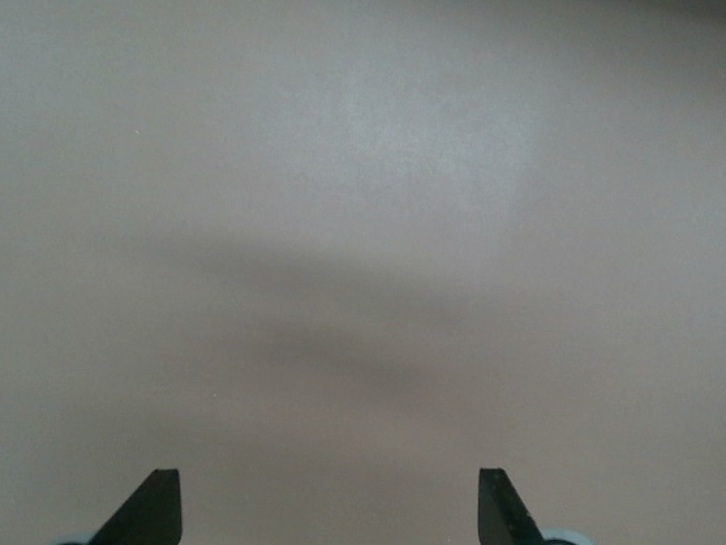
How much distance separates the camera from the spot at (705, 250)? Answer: 51.6 centimetres
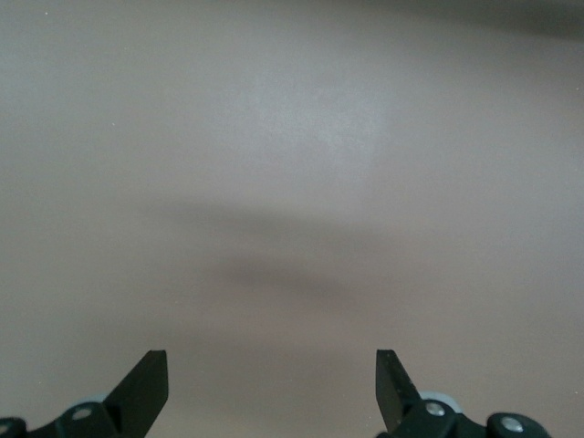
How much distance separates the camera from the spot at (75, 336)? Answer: 57.3 centimetres
